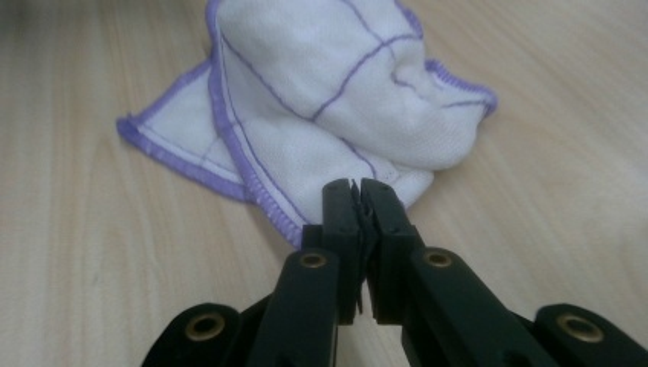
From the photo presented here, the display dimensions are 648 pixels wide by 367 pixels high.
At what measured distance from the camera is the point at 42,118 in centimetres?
15.6

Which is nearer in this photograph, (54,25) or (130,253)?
(130,253)

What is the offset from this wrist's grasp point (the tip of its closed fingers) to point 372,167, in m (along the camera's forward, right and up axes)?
(0.006, 0.009, 0.014)

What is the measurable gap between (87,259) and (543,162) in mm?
195

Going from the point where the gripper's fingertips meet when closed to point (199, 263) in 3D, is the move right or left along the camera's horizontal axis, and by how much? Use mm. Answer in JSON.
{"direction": "left", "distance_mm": 56}

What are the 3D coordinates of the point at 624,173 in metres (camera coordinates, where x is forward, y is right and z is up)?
(0.147, 0.135, 0.005)

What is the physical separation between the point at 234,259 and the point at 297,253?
6.1 centimetres

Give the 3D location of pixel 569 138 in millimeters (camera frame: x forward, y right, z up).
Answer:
(156, 117, 22)

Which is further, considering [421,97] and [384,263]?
[421,97]

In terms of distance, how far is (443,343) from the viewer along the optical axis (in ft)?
0.178

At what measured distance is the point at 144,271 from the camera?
12.3cm

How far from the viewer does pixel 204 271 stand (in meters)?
0.124

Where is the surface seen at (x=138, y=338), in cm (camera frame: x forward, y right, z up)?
(11.3, -6.3, -5.3)

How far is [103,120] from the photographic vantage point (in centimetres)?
15.6

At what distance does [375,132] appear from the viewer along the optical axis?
0.117m

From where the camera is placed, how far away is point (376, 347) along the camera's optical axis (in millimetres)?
112

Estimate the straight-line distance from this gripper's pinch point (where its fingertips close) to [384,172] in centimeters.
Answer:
2.0

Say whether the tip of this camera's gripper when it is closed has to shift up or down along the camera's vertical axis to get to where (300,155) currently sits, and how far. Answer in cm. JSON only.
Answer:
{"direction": "up", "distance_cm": 1.8}

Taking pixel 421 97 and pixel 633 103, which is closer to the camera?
pixel 421 97

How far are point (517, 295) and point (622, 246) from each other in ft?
0.168

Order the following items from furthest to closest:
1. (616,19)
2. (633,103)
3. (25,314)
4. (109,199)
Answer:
(616,19), (633,103), (109,199), (25,314)

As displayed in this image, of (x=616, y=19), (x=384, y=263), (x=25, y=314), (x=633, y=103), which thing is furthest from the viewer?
(x=616, y=19)

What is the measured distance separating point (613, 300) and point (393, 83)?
11.4 centimetres

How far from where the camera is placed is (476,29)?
0.632 ft

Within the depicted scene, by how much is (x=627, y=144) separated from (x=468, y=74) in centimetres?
8.0

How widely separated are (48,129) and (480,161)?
0.657 feet

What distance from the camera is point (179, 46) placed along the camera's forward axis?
7.12 inches
